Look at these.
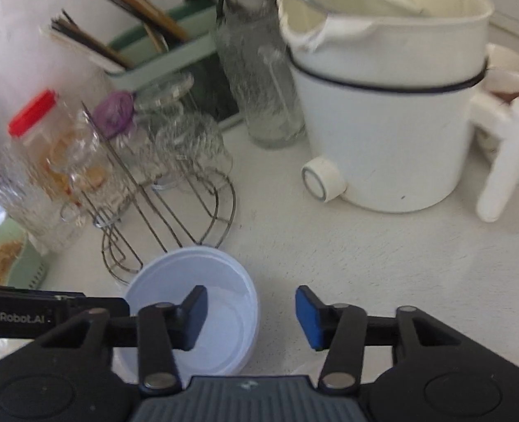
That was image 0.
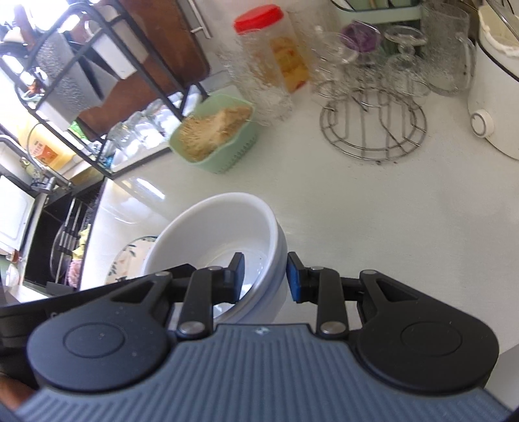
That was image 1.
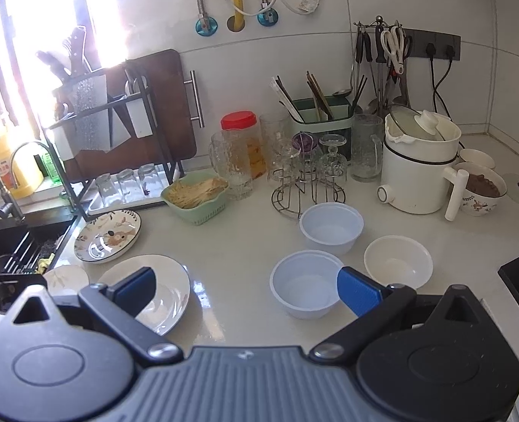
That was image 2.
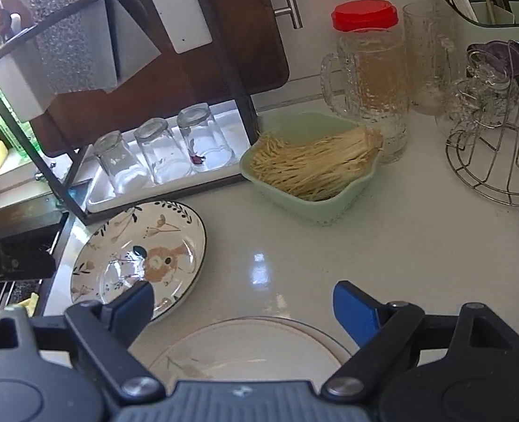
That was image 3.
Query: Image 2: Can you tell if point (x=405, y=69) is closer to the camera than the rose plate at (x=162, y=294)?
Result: No
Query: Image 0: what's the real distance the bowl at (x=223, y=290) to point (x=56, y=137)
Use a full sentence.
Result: Taking depth into account, the bowl at (x=223, y=290) and point (x=56, y=137) are 0.305 metres apart.
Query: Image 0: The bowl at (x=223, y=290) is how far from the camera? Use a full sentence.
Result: The scene depth at the bowl at (x=223, y=290) is 0.254 metres.
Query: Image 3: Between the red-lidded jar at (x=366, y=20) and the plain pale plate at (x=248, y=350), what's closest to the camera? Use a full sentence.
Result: When the red-lidded jar at (x=366, y=20) and the plain pale plate at (x=248, y=350) are compared by distance to the camera, the closer is the plain pale plate.
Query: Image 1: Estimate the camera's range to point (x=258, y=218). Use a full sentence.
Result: In camera coordinates, point (x=258, y=218) has a depth of 0.163 metres.
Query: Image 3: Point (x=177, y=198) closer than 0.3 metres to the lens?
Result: No
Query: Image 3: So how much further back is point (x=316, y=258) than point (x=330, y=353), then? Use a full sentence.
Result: With point (x=330, y=353) set to zero depth, point (x=316, y=258) sits at 0.119 metres.
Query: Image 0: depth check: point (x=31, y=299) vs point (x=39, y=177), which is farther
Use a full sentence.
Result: Of point (x=31, y=299) and point (x=39, y=177), the one farther from the camera is point (x=39, y=177).
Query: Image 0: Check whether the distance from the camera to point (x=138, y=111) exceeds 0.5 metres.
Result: No
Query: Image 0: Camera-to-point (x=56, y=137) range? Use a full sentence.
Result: Relative to the camera, point (x=56, y=137) sits at a depth of 0.334 metres.
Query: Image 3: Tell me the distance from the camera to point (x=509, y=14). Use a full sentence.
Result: The depth of point (x=509, y=14) is 0.331 metres.
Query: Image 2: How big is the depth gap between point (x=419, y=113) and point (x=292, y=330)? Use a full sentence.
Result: Along the viewing axis, point (x=419, y=113) lies beyond point (x=292, y=330) by 0.138 metres.
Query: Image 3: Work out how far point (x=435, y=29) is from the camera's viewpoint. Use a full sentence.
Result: From where the picture was taken, point (x=435, y=29) is about 0.373 metres away.
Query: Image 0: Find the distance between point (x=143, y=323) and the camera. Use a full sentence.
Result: The depth of point (x=143, y=323) is 0.079 metres.
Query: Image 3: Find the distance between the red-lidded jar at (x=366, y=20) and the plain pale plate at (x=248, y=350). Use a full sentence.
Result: The direct distance between the red-lidded jar at (x=366, y=20) and the plain pale plate at (x=248, y=350) works out to 0.392 metres.
